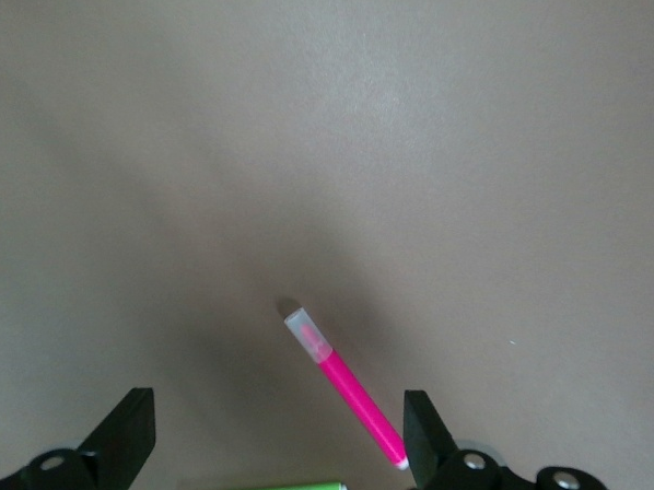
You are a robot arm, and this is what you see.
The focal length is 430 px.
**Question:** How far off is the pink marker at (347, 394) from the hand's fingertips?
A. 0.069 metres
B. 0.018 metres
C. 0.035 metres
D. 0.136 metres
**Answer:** D.

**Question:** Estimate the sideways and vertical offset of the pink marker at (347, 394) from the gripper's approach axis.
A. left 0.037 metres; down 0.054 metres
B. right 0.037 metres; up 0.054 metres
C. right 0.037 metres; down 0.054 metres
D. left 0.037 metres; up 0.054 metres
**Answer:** C.

